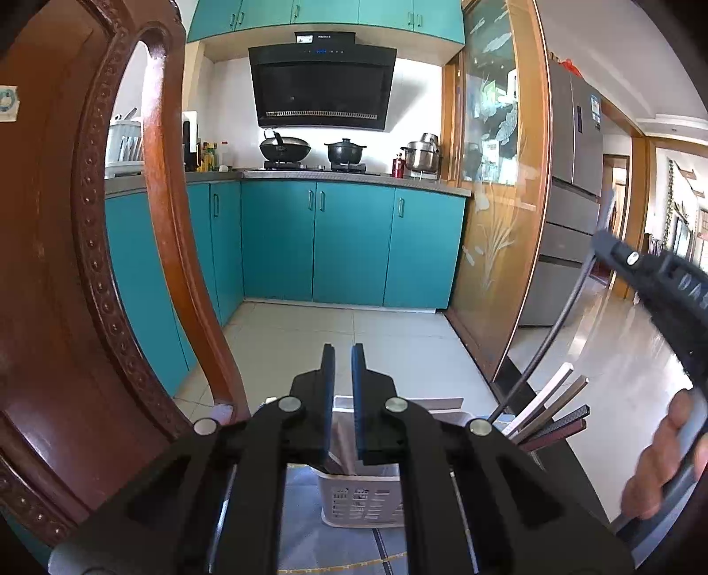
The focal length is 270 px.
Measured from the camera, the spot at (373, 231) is 4.8ft away.
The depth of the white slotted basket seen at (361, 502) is 0.6ft.
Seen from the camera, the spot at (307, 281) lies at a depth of 5.2ft.
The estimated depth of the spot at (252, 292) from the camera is 5.3ft.
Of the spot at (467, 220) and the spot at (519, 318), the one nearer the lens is the spot at (519, 318).
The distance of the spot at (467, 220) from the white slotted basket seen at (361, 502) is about 5.2ft.
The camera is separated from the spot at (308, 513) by 0.8ft.
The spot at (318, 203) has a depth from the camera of 4.7ft.
